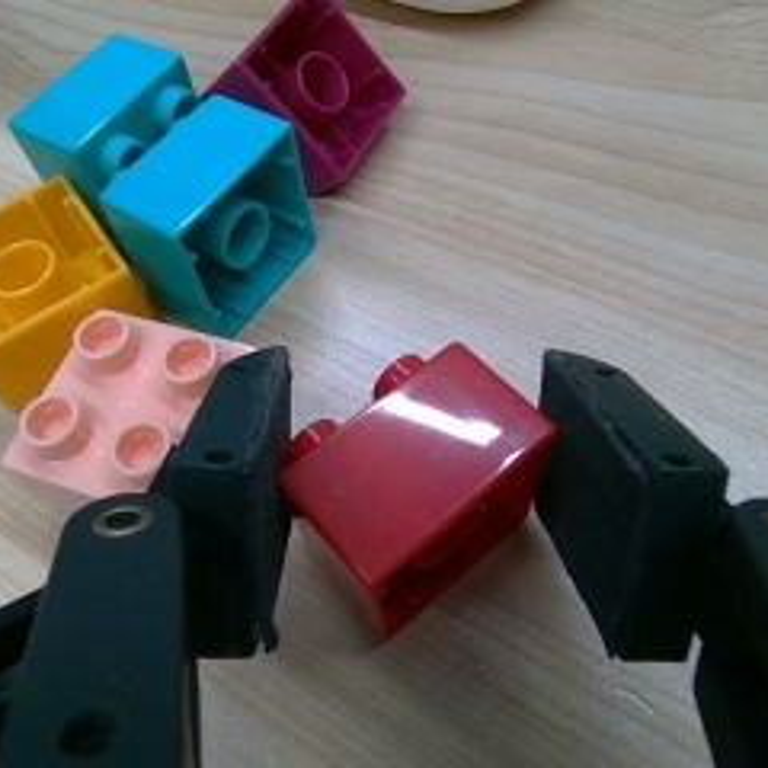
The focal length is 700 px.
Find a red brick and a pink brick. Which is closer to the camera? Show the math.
Red brick: at (417, 481), depth ≈ 8.3 cm
Pink brick: at (123, 401), depth ≈ 11.0 cm
Compare the depths: 8.3 < 11.0
Closer: red brick
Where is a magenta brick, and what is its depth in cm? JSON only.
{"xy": [315, 88], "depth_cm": 15.2}
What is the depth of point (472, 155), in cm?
15.9
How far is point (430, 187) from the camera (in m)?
0.15
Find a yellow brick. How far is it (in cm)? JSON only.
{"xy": [27, 296], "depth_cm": 12.2}
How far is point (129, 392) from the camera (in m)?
0.11
